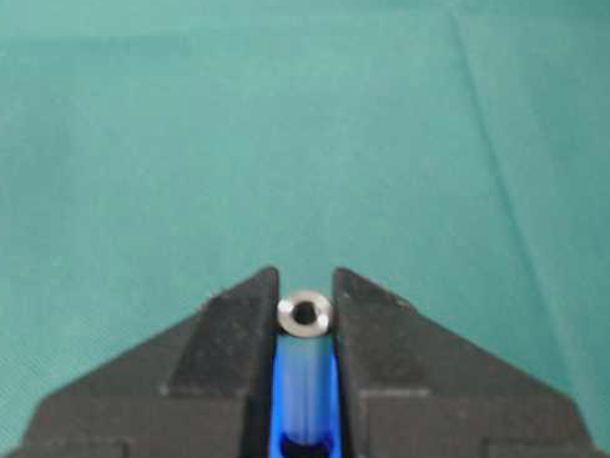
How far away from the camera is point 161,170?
294 mm

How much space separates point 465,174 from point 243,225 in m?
0.08

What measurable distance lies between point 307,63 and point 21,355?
15.5 centimetres

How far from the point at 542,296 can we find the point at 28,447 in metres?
0.22

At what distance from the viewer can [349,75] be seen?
32.0 centimetres

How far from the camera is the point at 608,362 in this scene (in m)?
0.26

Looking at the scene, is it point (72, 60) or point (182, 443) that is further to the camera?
point (72, 60)

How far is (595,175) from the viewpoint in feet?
0.97

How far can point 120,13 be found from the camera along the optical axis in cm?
33.5

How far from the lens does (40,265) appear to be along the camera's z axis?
10.68 inches

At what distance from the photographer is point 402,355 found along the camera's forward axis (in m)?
0.11

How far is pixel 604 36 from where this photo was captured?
1.096 feet

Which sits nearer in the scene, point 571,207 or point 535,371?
point 535,371

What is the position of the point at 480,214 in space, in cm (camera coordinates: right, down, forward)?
(6.2, -0.5, 28.6)

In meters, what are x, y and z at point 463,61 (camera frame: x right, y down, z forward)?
(0.063, -0.066, 0.325)

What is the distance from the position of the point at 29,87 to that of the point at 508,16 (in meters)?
0.19

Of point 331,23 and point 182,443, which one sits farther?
point 331,23
